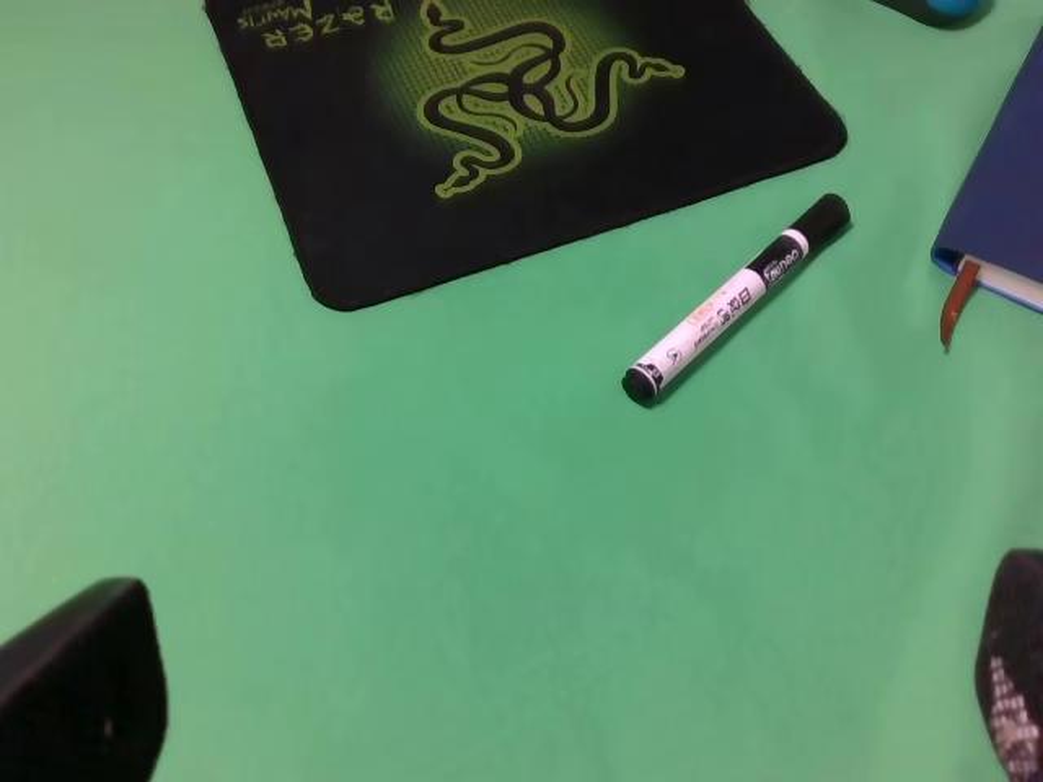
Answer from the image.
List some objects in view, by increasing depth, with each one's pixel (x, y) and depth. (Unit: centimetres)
dark blue notebook: [994, 220]; 45.3 cm
black and white marker: [830, 215]; 46.1 cm
black mouse pad: [406, 147]; 49.3 cm

